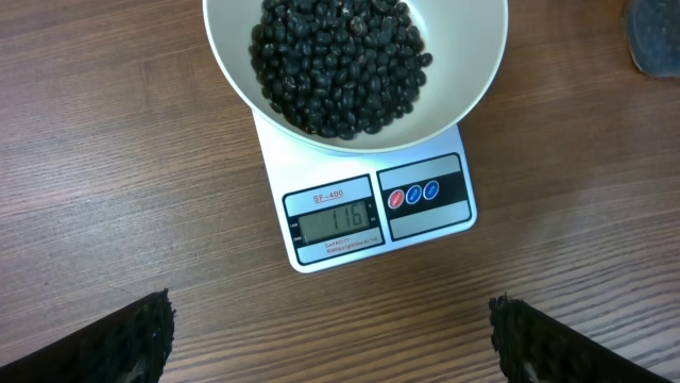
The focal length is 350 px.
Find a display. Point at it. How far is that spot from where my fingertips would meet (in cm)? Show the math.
Where the fingertips would meet: at (338, 314), depth ≈ 9.5 cm
Display: at (341, 219), depth ≈ 26.1 cm
Ahead = object depth - fingertip depth = 26.1 - 9.5 = 16.6 cm
Right of the fingertips ≈ 0.1 cm
Down from the fingertips ≈ -1.3 cm
Straight-line distance = sqrt(ahead^2 + right^2 + down^2) = sqrt(16.6^2 + 0.1^2 + (-1.3)^2) = 16.7 cm
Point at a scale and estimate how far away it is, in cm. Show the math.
Pixel: (364, 203)
Opposite edges: (273, 195), (463, 149)
Span in the image = sqrt((463 - 273)^2 + (195 - 149)^2) = 195 px
Physical span ≈ 15.1 cm
Distance = focal length * physical span / span in the image = 350 * 15.1 / 195 = 27.1 cm
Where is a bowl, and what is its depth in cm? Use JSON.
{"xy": [461, 25], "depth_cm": 22.7}
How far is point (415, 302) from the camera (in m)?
0.281
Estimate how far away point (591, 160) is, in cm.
30.5
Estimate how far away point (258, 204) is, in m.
0.275
